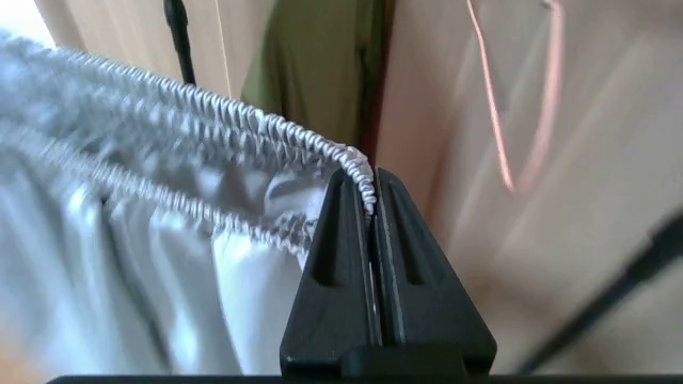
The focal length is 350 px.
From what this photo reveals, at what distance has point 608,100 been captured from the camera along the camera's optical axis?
45.3 cm

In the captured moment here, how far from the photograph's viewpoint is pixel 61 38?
96.9cm

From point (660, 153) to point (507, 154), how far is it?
18.7 centimetres

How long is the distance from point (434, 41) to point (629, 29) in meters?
0.229

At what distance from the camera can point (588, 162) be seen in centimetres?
50.8

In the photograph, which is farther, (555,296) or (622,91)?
(555,296)

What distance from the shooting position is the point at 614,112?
457 millimetres

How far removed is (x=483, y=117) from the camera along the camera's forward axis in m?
0.554

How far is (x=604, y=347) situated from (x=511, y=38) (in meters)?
0.592

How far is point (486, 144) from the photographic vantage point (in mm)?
580

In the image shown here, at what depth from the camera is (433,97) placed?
56.7cm

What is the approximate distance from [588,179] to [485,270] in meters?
0.306

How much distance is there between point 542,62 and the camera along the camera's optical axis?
0.466 m

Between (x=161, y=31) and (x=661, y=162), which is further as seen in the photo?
(x=161, y=31)

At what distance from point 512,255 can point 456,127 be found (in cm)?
29.4

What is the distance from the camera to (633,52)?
41.6 cm

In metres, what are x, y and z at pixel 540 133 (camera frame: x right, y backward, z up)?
(0.302, -0.521, 0.087)

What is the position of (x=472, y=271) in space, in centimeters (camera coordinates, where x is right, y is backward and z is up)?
(29.5, -77.8, -18.0)

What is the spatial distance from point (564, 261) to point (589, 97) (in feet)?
1.026

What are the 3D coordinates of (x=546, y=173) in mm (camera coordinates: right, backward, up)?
(330, -552, 29)
